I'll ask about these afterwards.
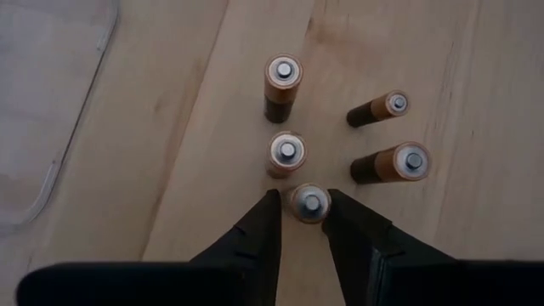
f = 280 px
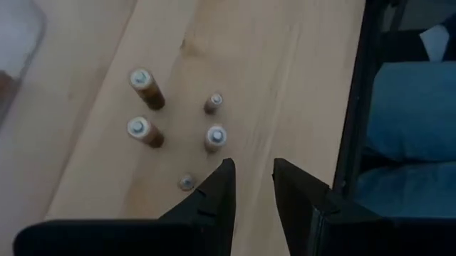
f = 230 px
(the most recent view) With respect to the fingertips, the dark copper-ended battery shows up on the left side of the frame.
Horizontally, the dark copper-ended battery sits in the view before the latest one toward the right.
